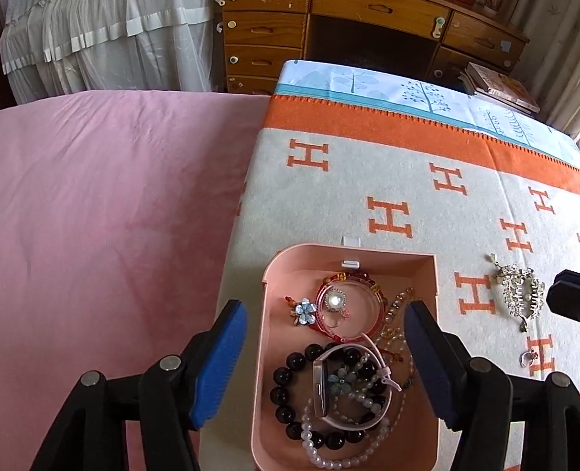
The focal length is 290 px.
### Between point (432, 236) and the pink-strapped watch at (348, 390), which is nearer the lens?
Of the pink-strapped watch at (348, 390) and point (432, 236), nearest the camera position is the pink-strapped watch at (348, 390).

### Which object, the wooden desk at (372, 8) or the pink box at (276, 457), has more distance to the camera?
Between the pink box at (276, 457) and the wooden desk at (372, 8), the one that lies farther from the camera is the wooden desk.

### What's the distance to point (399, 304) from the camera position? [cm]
From the lens, point (399, 304) is about 23.7 centimetres away.

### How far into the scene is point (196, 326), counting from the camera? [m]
Point (196, 326) appears at a camera distance of 0.356 metres.

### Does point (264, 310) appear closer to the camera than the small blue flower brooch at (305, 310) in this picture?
yes

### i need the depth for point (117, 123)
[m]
From the viewpoint of this photo, point (117, 123) is 0.541 metres away.

